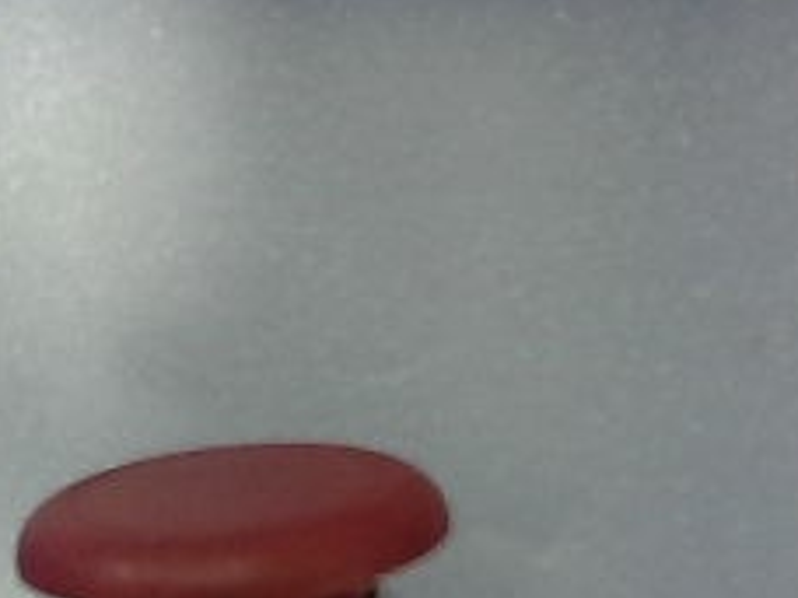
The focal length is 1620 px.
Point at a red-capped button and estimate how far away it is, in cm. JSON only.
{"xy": [232, 536], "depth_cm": 15.0}
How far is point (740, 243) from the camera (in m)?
0.19
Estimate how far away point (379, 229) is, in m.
0.20
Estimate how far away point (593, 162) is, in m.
0.19
